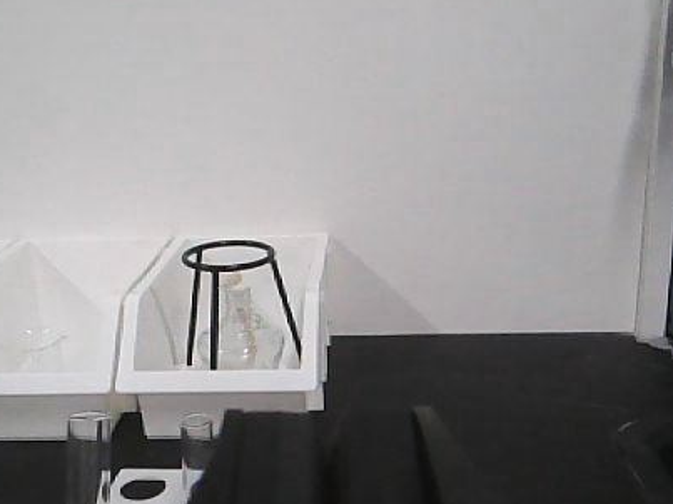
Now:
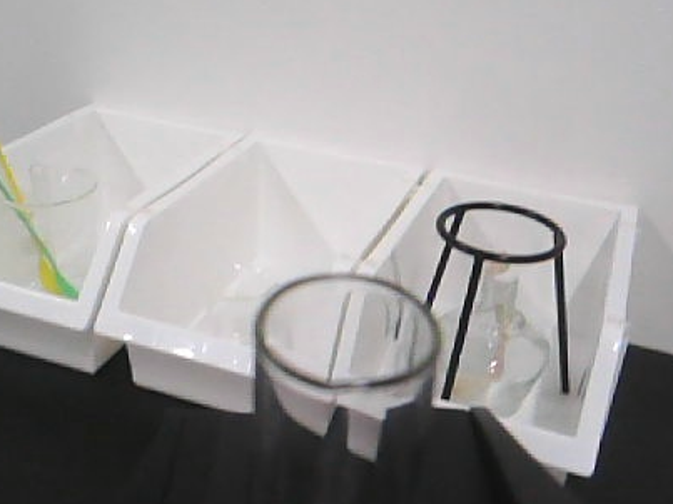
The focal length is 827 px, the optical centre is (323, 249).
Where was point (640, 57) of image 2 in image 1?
[300, 125]
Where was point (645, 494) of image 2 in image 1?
[365, 414]
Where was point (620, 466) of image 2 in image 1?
[347, 404]
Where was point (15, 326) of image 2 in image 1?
out of view
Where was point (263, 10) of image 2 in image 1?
[15, 136]
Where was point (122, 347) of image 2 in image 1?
out of view
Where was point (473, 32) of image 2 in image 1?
[182, 126]
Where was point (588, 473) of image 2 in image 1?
[312, 388]
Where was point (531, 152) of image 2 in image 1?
[245, 206]
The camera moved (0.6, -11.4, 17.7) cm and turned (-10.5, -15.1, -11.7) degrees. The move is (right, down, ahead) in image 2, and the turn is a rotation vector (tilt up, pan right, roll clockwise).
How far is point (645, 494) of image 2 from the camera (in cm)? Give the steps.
Same point in image 1: (365, 414)
Lens distortion: small
Without the rotation = (365, 414) rotated by (10.5, 15.1, 11.7) degrees = (567, 292)
Parallax in y = 292 − 494 = -202 px
Pixels from centre = 292 − 249 = 43 px
Depth = (focal length × move down − pixels from centre × move ahead) ÷ parallax = (827 × (-11.4) − 43 × 17.7) ÷ (-202) = (-9427.8 − 761.1) ÷ (-202) = -10188.9 ÷ (-202) = 50.4 cm
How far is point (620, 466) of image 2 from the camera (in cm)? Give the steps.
Same point in image 1: (347, 404)
Lens distortion: small
Without the rotation = (347, 404) rotated by (10.5, 15.1, 11.7) degrees = (551, 278)
Parallax in y = 278 − 466 = -188 px
Pixels from centre = 278 − 249 = 29 px
Depth = (focal length × move down − pixels from centre × move ahead) ÷ parallax = (827 × (-11.4) − 29 × 17.7) ÷ (-188) = (-9427.8 − 513.3) ÷ (-188) = -9941.1 ÷ (-188) = 52.9 cm
